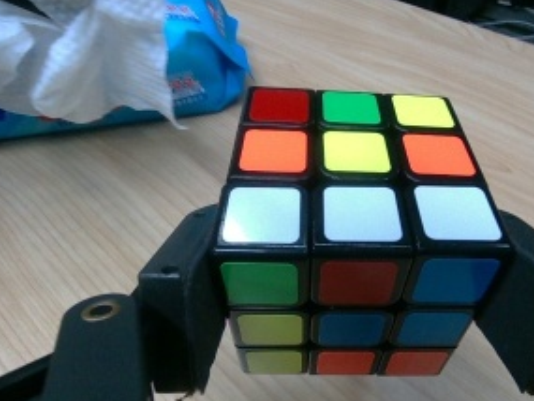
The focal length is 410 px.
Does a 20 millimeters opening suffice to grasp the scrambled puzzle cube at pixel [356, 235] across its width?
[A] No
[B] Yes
[A]
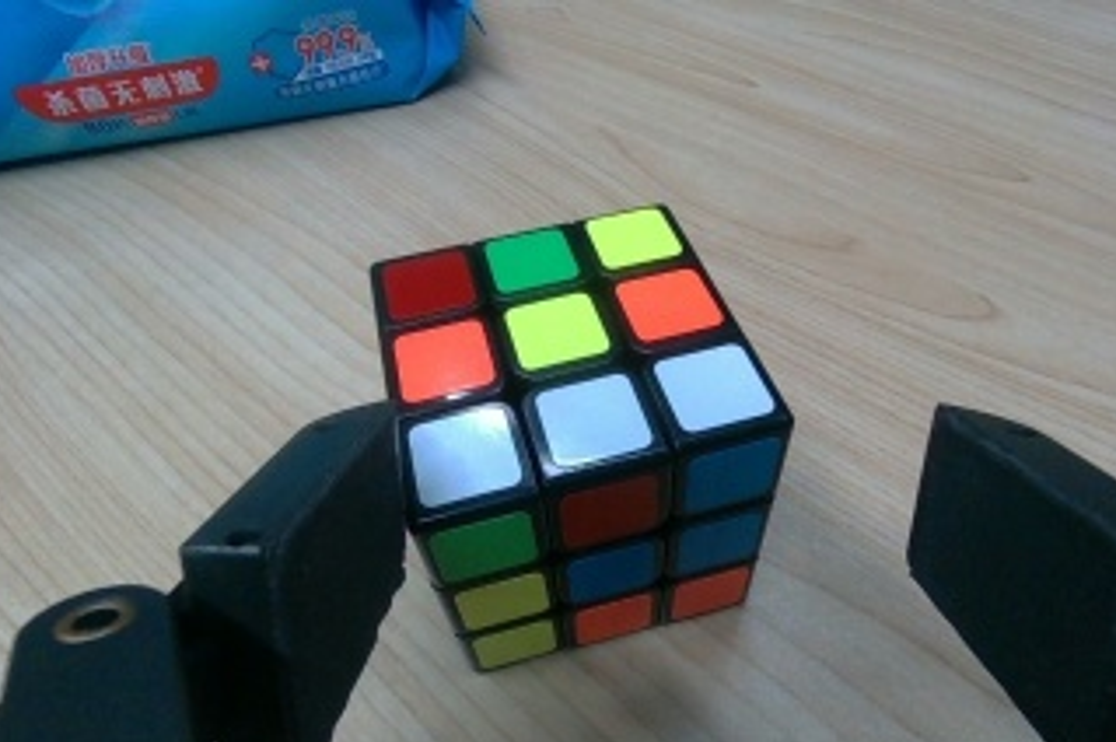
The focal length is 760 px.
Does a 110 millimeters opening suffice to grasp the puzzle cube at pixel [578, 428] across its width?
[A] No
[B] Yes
[B]
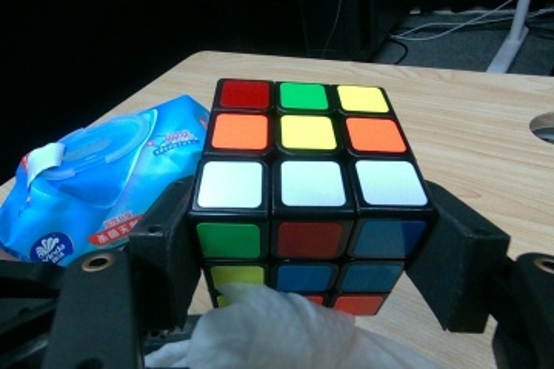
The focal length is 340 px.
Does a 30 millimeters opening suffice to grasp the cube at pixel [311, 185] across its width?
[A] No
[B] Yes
[A]
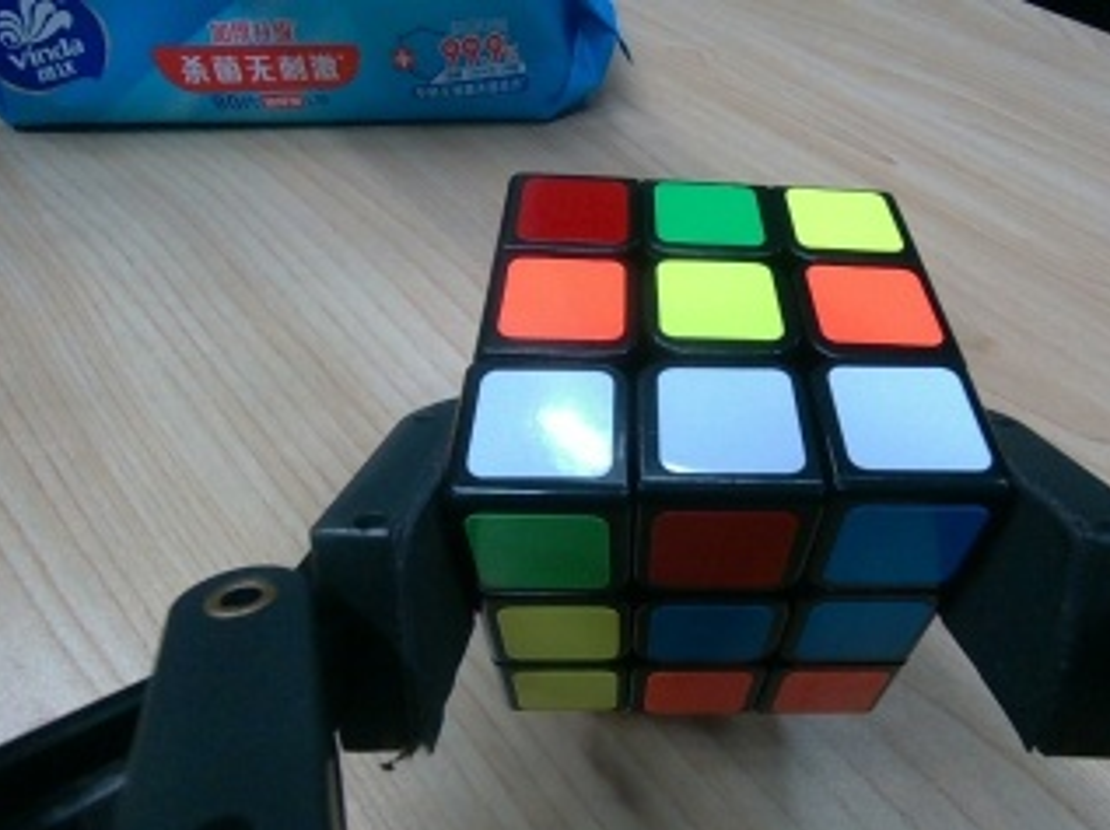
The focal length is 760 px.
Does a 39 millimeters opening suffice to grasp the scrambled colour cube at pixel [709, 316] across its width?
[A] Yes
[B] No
[B]
